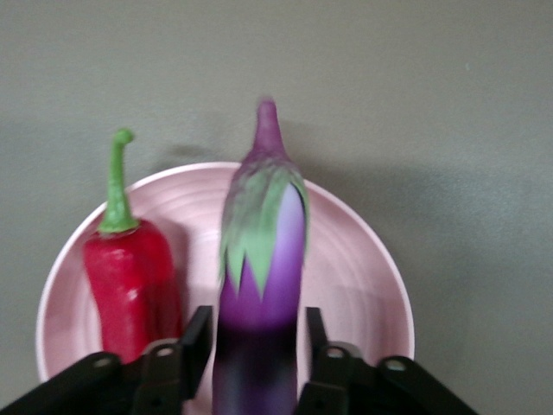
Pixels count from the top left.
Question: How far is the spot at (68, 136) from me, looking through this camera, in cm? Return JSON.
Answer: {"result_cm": 19}

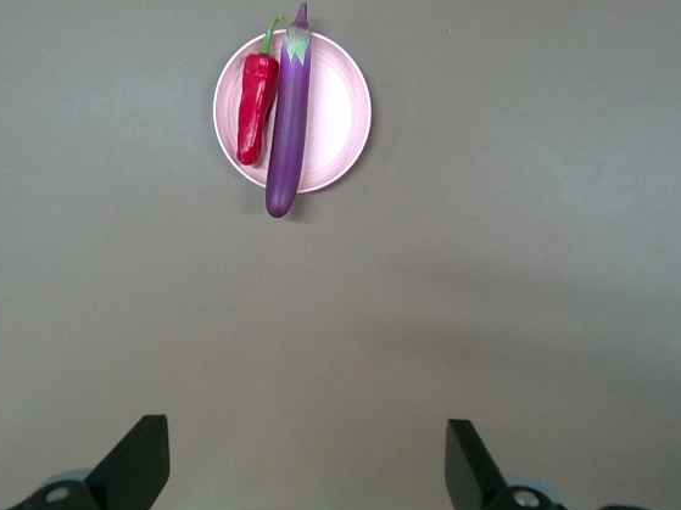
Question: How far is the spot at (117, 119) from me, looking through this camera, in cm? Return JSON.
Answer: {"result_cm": 62}

